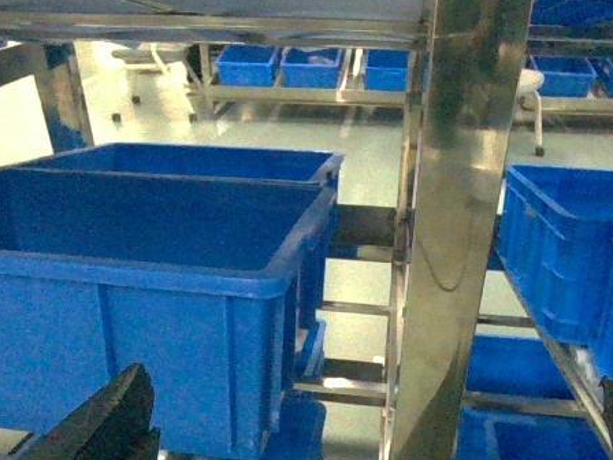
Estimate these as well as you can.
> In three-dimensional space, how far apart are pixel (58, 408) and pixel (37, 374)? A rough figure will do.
It's about 3 cm.
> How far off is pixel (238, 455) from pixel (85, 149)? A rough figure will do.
They're about 76 cm apart.
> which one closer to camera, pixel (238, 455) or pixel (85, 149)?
Pixel (238, 455) is the nearer one.
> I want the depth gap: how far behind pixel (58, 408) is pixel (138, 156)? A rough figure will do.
Roughly 65 cm.
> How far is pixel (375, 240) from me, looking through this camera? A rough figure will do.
It's 108 cm away.
